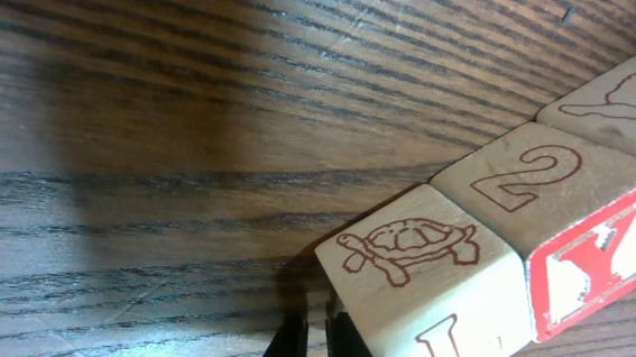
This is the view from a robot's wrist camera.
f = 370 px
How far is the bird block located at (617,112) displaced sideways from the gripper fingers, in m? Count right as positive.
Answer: 0.066
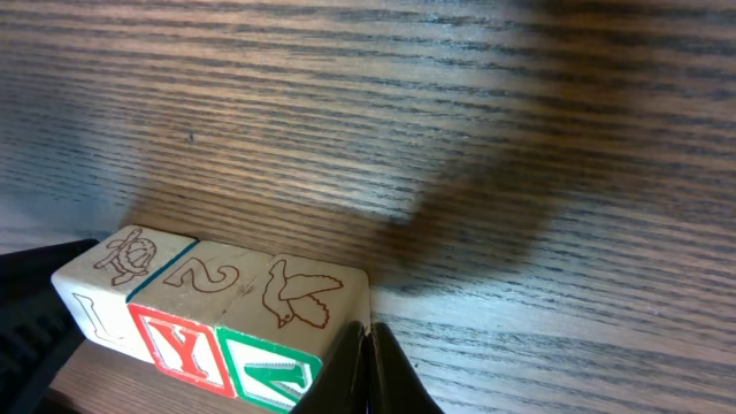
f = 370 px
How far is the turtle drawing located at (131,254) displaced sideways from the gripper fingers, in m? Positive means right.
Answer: -0.073
